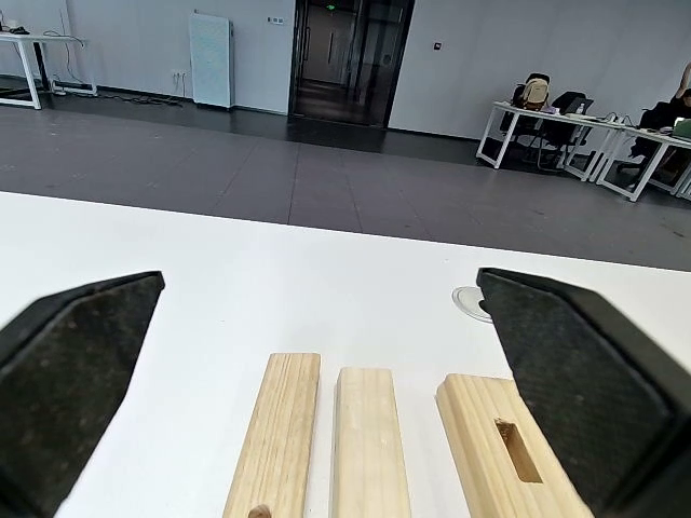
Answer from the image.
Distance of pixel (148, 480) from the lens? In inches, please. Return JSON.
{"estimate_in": 6.8}
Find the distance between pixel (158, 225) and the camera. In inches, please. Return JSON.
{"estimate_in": 16.8}
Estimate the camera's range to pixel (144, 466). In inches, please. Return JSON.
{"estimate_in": 7.0}
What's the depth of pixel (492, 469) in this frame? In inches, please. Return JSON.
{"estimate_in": 7.2}
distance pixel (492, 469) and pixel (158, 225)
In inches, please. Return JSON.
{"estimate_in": 17.3}
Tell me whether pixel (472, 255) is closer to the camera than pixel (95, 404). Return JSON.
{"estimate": false}
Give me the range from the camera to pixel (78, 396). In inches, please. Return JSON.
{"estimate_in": 2.4}
